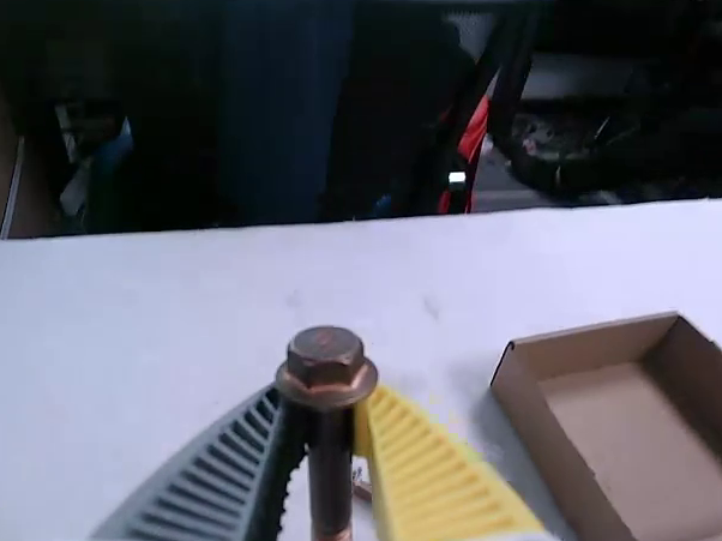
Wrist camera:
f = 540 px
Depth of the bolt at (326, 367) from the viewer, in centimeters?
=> 10.9 cm.
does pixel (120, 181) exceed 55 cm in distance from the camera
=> Yes.
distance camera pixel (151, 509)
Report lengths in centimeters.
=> 8.1 cm.
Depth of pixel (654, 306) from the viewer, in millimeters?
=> 494 mm.
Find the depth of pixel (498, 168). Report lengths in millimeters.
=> 2229 mm.
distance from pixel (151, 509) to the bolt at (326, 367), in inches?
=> 1.6 in.
